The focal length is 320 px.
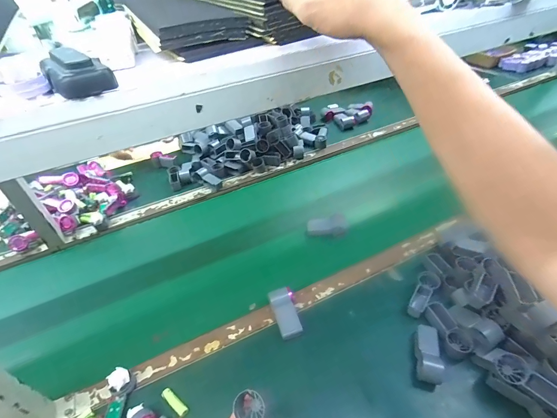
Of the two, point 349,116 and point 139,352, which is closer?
point 139,352

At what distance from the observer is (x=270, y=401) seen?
1.634ft

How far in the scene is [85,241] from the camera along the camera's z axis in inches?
32.93

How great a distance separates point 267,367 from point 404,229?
444 mm

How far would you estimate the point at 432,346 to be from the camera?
20.56 inches

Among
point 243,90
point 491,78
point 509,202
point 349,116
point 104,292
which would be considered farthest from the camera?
point 491,78

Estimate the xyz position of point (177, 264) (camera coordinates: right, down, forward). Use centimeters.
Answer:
(-27.2, 14.8, 84.6)

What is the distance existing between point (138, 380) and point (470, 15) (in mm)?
780

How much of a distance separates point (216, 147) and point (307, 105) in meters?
0.456

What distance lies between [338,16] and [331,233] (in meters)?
0.529

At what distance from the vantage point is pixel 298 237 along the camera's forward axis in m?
0.887

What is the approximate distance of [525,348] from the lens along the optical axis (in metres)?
0.501

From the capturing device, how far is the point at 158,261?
2.714 feet

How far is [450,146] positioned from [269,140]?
0.779 meters

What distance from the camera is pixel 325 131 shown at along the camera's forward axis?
3.656 feet

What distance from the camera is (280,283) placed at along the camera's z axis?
2.930 ft

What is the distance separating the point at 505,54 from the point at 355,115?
1.037 m

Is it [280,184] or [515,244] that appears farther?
[280,184]

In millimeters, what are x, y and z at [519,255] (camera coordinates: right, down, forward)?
(216, 41, 283)

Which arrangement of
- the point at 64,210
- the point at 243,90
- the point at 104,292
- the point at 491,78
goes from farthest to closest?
the point at 491,78 > the point at 64,210 > the point at 104,292 > the point at 243,90

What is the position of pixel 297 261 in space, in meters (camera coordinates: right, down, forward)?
(0.052, 0.147, 0.888)

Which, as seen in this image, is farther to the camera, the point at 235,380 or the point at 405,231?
the point at 405,231

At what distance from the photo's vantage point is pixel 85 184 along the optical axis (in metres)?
0.927
